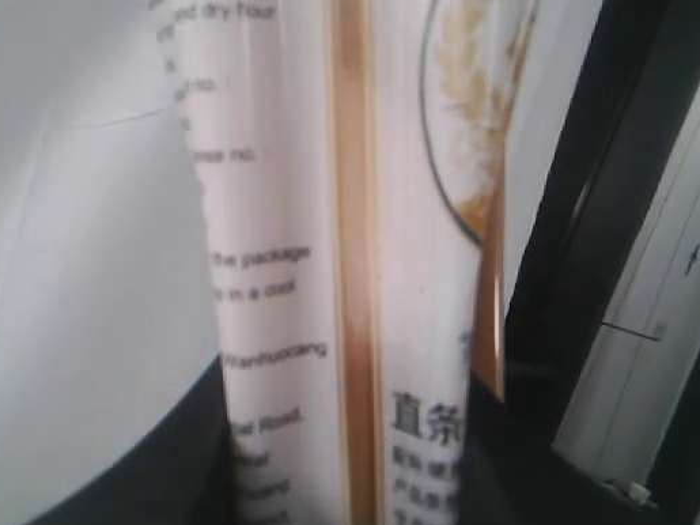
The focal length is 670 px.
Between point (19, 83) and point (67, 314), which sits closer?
point (19, 83)

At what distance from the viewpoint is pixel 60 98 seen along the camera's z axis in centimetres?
45.2

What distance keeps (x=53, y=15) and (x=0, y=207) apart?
0.438 ft

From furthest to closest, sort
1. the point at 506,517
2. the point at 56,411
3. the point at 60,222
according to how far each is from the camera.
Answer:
the point at 56,411 → the point at 60,222 → the point at 506,517

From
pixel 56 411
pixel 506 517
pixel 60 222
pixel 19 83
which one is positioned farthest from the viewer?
pixel 56 411

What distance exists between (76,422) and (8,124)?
0.774 ft

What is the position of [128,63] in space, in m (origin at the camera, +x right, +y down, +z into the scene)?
(-0.163, -0.146, 0.478)

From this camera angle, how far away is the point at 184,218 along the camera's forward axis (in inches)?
21.52

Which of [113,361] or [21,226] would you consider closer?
[21,226]

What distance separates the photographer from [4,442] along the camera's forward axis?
495mm

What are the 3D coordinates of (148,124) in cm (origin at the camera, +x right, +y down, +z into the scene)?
(-15.4, -10.5, 50.2)

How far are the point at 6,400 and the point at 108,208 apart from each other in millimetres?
154

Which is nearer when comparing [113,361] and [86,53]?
[86,53]

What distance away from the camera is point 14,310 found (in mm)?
471

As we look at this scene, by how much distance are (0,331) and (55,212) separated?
0.294 ft

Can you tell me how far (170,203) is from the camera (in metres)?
0.534

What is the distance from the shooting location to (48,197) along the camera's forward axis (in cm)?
46.5

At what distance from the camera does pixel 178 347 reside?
1.899 ft

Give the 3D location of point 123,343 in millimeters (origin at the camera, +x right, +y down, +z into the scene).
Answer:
(-182, 64, 539)

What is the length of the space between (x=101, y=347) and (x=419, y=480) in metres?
0.494

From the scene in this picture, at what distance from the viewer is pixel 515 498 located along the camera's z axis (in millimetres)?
67

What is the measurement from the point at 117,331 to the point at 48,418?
79 millimetres

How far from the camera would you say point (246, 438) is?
0.081m
